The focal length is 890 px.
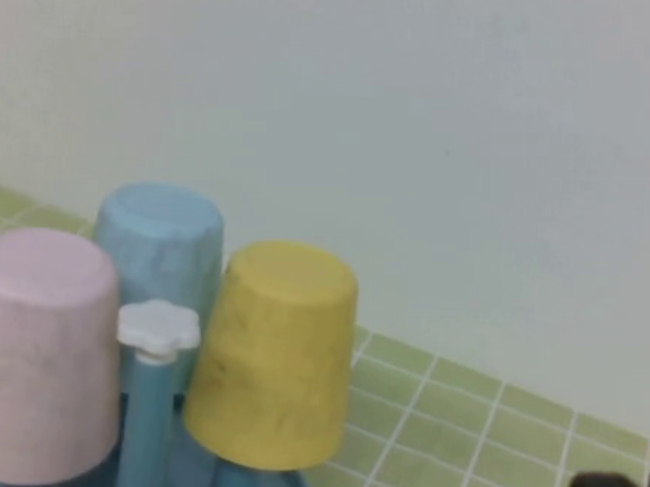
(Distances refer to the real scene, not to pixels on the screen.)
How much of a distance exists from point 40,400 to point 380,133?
315 millimetres

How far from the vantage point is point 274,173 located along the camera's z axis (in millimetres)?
641

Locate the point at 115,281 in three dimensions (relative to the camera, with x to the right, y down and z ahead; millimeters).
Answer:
(-86, 16, 365)

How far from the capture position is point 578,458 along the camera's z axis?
579 mm

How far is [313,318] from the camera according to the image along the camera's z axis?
1.263 feet

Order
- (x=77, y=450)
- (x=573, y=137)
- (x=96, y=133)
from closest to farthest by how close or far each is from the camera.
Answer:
(x=77, y=450) < (x=573, y=137) < (x=96, y=133)

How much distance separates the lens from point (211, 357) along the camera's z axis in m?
0.40

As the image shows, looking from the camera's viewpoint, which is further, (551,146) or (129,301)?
(551,146)

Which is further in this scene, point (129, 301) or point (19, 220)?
point (19, 220)

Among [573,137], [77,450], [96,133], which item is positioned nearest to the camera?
[77,450]

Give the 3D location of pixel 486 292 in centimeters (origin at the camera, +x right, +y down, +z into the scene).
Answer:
(11.0, 3.4, 61.6)

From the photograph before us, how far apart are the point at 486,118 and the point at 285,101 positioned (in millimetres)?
138

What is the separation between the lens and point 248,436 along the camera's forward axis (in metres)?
0.40

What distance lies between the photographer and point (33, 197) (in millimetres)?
741

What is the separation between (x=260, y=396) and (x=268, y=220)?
0.28 m

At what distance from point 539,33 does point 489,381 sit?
24.4 centimetres

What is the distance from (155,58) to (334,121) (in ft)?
0.47

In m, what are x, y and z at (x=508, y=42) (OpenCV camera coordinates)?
(0.107, -0.118, 0.540)

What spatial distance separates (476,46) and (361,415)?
0.787ft

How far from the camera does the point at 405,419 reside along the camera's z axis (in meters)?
0.58

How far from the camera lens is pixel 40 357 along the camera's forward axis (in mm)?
347

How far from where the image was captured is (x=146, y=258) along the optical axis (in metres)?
0.40
